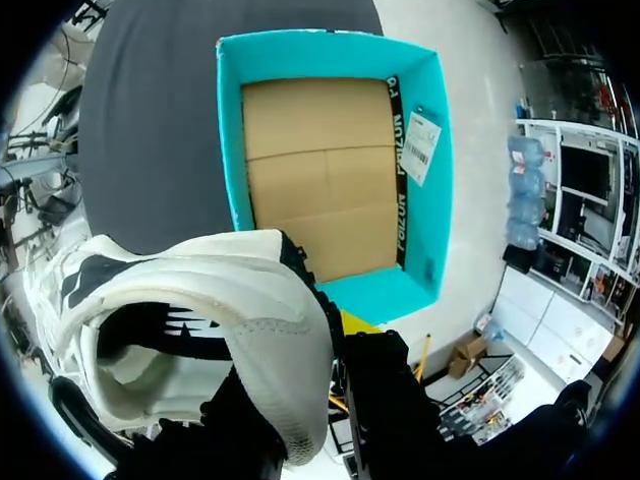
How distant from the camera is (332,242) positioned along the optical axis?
0.40 meters

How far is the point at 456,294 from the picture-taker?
175.9 centimetres

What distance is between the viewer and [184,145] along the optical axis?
0.949ft

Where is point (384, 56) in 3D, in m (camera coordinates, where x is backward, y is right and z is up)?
(-0.216, 0.091, 0.264)

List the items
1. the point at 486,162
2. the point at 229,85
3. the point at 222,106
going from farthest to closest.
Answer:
the point at 486,162
the point at 229,85
the point at 222,106

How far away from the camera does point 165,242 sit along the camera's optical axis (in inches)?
13.11

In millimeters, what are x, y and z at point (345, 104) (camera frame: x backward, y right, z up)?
(-321, 44, 237)

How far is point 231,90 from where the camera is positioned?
0.656 feet

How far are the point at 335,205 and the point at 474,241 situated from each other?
1.84 m

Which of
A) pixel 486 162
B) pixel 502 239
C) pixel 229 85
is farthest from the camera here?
pixel 502 239

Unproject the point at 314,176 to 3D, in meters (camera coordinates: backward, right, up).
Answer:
(-0.357, -0.009, 0.108)

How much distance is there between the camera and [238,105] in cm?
25.5

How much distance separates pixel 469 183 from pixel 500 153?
640 mm

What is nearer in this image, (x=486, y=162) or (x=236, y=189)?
(x=236, y=189)

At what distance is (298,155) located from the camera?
0.34 m

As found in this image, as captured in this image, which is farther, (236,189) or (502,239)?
(502,239)

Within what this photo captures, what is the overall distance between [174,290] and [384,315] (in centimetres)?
31.1

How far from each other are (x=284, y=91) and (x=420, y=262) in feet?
1.25

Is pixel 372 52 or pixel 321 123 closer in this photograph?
pixel 372 52

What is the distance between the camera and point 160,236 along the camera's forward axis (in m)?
0.33

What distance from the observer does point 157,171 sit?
289mm

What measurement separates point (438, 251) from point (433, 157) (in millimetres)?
147

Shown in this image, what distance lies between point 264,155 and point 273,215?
10.3 cm
